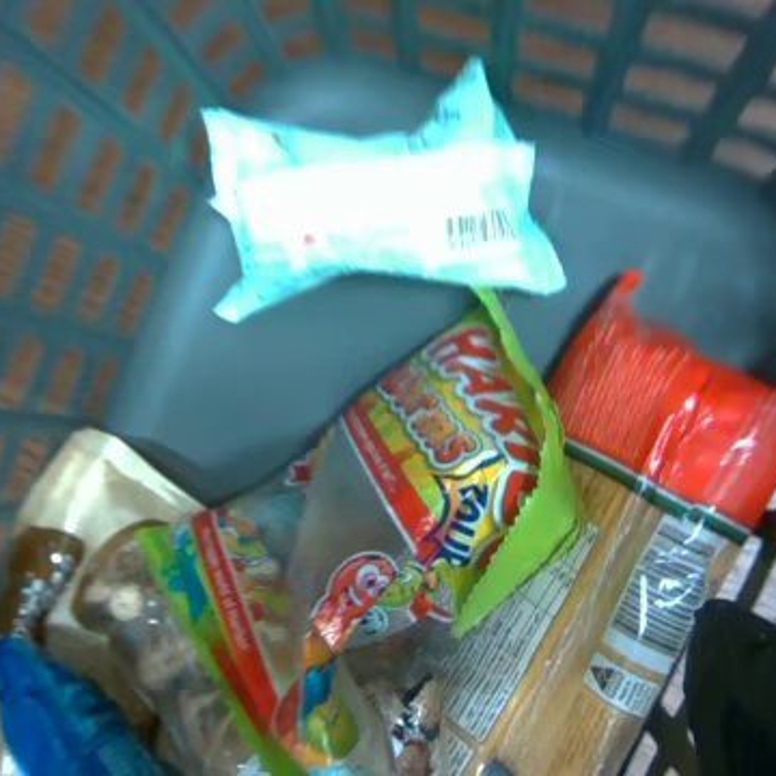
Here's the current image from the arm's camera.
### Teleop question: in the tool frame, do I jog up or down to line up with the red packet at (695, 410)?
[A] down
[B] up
A

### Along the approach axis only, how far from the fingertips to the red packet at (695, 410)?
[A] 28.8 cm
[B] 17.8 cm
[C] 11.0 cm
C

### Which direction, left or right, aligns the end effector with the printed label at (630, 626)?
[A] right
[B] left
A

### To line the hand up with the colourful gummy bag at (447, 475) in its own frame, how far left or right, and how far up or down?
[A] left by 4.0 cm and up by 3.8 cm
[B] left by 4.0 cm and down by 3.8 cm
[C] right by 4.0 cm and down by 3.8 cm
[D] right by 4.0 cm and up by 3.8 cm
C

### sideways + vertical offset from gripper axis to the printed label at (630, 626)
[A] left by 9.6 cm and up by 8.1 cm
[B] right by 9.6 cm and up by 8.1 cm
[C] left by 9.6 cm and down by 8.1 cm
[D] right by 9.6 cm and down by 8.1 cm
D

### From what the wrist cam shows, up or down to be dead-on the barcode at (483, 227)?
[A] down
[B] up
B

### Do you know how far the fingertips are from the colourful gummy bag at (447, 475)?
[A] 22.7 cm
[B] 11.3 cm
B

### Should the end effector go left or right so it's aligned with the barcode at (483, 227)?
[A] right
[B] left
A

